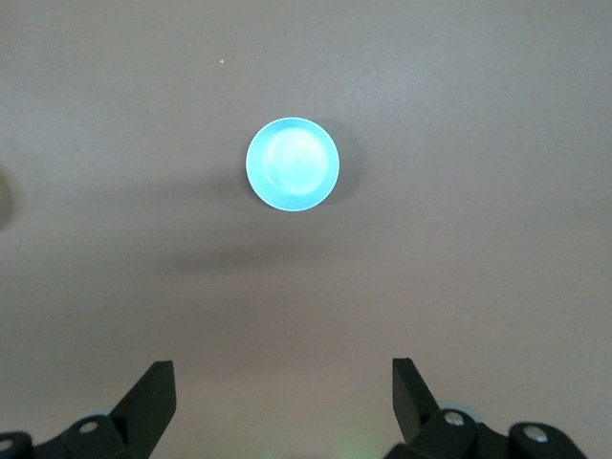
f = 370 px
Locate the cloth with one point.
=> not in the image
